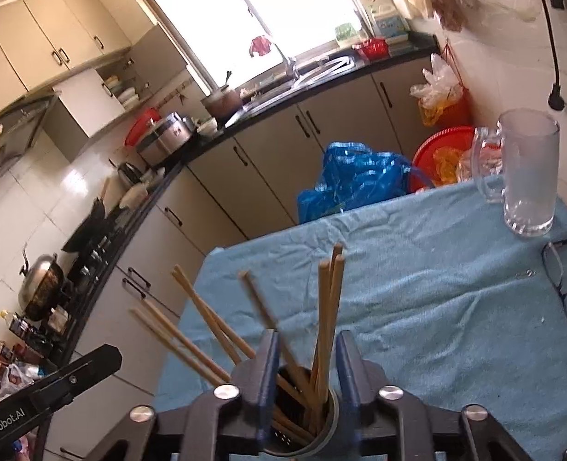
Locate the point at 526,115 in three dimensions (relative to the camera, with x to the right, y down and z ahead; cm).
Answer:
(28.0, -15.0, 22.1)

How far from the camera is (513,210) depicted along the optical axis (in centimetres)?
27.9

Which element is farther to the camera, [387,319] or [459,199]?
[459,199]

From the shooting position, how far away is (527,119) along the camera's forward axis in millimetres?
218

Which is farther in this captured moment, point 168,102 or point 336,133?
point 168,102

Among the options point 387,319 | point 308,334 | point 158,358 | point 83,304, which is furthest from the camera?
point 158,358

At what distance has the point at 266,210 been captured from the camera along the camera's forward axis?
169.7cm

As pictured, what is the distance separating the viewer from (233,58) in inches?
64.96

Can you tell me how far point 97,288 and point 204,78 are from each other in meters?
1.543

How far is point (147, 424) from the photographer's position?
58 mm

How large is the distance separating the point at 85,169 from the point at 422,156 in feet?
5.947

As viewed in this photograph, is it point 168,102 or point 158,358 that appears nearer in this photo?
point 158,358

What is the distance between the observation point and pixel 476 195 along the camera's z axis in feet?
1.200

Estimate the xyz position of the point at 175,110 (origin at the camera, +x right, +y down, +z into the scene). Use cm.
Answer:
(-79.1, -88.7, 182.5)

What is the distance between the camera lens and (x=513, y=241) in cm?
28.0

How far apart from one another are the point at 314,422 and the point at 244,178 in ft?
4.776

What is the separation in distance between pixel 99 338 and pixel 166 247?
1.814ft

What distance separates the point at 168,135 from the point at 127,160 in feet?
1.771

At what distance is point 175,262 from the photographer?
1290 mm

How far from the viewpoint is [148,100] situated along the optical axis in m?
1.774

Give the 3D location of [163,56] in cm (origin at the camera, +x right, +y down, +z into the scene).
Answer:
(-83.9, -121.9, 156.3)

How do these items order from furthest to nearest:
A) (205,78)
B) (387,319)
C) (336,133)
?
(205,78), (336,133), (387,319)

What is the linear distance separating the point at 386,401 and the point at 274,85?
1862 millimetres
